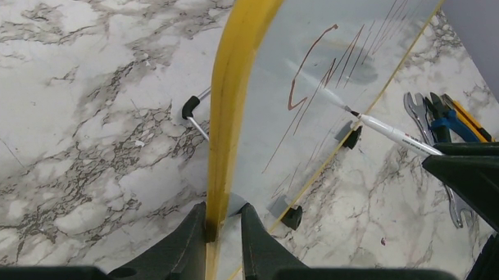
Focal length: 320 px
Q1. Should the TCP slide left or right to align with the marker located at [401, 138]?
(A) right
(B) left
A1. (A) right

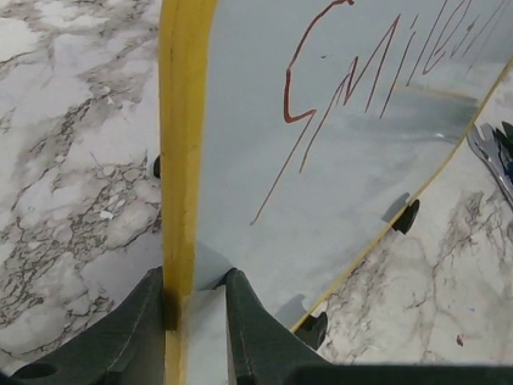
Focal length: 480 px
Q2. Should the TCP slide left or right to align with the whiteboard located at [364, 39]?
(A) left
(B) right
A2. (B) right

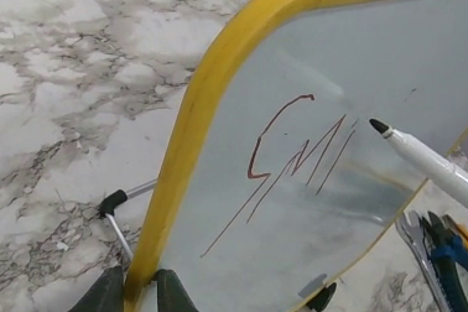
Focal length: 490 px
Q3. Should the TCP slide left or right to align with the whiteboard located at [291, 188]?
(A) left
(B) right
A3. (B) right

